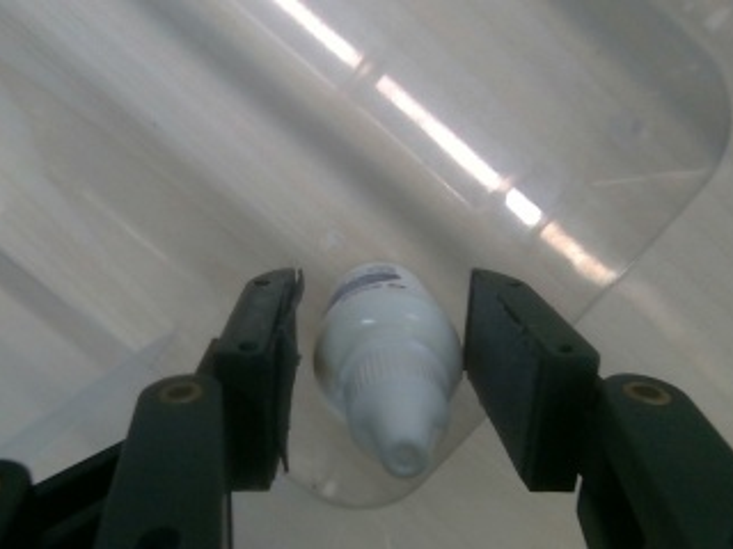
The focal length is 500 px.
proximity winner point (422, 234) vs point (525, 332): point (525, 332)
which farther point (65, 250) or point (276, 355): point (65, 250)
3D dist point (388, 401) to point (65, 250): 0.124 metres
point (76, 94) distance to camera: 0.138 metres
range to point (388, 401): 0.070 metres
